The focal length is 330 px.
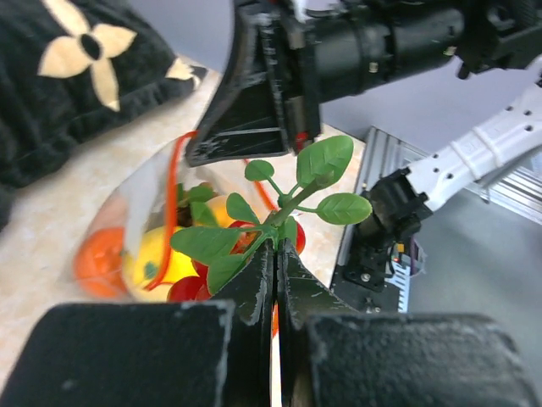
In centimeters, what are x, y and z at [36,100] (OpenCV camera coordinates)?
(-28.8, -12.5, 39.5)

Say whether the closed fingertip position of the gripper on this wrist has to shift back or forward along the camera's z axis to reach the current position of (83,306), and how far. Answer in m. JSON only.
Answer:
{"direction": "back", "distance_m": 0.113}

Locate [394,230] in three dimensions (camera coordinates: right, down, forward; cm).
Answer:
(17.5, 3.9, 48.7)

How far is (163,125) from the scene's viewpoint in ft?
1.964

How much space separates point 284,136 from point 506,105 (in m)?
0.637

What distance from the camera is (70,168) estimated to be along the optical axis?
0.497 metres

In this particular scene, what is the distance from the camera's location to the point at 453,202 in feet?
2.341

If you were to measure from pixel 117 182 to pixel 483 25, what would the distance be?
48.7cm

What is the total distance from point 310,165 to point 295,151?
0.328 ft

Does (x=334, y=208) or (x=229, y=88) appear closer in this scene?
(x=334, y=208)

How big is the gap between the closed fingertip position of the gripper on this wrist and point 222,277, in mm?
32

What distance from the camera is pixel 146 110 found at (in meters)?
0.544

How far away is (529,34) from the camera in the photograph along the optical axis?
0.681ft

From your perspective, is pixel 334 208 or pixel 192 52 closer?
pixel 334 208

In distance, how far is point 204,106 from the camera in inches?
25.99

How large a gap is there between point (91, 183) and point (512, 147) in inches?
22.76

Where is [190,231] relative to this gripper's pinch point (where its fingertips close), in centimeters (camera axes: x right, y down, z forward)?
(-3.9, -0.7, 0.0)

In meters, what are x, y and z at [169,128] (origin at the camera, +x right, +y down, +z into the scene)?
(-0.192, -0.137, 0.601)

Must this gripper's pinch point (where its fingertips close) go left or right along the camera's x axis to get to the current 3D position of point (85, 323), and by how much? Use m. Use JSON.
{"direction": "left", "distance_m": 0.021}

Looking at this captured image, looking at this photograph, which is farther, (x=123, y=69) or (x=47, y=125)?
(x=123, y=69)

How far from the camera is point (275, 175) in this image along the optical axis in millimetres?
611

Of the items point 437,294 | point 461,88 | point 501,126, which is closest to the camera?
point 501,126

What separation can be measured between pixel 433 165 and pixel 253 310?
0.445 metres

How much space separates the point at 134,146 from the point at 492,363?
0.595 m

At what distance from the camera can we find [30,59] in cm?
38.2

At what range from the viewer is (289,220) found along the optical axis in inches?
6.36

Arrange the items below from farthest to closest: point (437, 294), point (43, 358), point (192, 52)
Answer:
1. point (192, 52)
2. point (437, 294)
3. point (43, 358)
